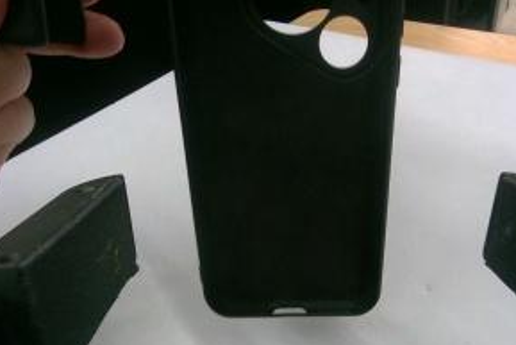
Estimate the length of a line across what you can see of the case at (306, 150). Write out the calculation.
Physical size ≈ 7.9 cm
Opposite edges: (186, 150), (391, 150)
Size in pixels = 391 - 186 = 205 px
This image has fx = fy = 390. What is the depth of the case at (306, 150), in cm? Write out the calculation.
Distance from the camera = focal length * physical size / size in pixels = 390 * 7.9 / 205 = 15.0 cm
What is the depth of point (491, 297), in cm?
20.1
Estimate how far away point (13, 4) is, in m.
0.119
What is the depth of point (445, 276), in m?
0.215
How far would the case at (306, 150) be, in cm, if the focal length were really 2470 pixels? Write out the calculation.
Distance from the camera = focal length * physical size / size in pixels = 2470 * 7.9 / 205 = 95.2 cm
